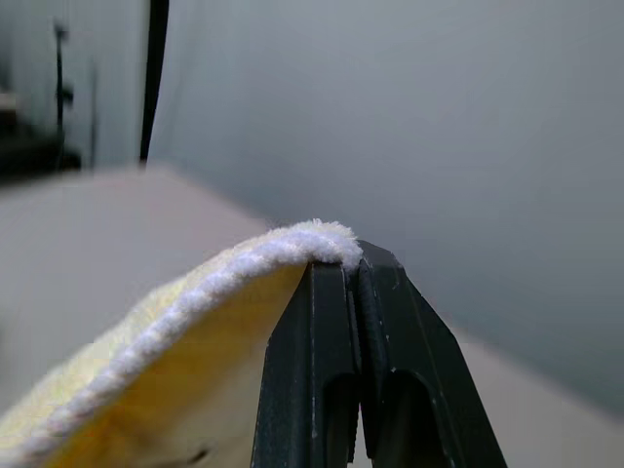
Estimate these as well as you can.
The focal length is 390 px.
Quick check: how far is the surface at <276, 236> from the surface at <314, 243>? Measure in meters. Roughly 0.009 meters.
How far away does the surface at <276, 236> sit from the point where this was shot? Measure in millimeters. Roughly 85 millimeters.
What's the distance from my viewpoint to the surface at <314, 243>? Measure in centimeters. Roughly 8.2 centimeters.
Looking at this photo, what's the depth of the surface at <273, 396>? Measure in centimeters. Roughly 6.0 centimeters.
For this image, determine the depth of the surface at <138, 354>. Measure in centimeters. Roughly 8.1 centimeters.
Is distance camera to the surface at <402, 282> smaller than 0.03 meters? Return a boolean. False
